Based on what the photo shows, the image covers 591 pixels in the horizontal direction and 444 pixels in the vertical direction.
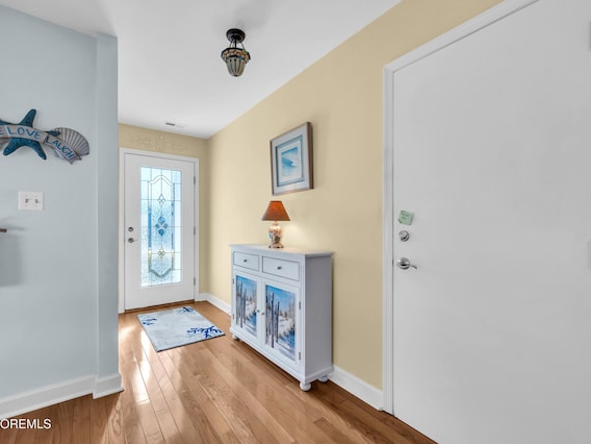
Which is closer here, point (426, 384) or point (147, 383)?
point (426, 384)

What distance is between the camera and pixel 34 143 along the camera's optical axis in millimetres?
1726

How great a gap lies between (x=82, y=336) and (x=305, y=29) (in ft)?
8.29

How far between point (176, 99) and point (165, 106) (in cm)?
24

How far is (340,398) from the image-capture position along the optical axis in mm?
1906

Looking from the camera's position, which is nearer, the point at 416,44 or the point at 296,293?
the point at 416,44

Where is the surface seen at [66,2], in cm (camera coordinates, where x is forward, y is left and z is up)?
(164, 134, 128)

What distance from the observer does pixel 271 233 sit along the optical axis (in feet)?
8.32

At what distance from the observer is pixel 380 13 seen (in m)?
1.80

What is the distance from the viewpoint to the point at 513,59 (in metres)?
1.28

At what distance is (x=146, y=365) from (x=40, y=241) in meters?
1.20

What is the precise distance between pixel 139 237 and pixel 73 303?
1.91m

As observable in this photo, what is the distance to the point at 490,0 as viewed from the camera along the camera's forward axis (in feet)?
4.44

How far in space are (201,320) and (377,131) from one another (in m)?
2.76

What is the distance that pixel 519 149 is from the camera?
127 centimetres

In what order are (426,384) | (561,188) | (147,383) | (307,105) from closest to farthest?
(561,188)
(426,384)
(147,383)
(307,105)

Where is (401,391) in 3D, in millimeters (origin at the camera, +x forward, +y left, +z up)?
(1697, -597, -964)

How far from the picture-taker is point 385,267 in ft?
5.80

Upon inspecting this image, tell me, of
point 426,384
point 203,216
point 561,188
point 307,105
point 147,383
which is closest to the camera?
point 561,188

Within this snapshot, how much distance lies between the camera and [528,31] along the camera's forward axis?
4.06ft

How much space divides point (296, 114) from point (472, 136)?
1.48 metres

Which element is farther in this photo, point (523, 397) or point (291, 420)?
point (291, 420)

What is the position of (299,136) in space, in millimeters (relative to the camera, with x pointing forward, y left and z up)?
(2416, -23, 710)
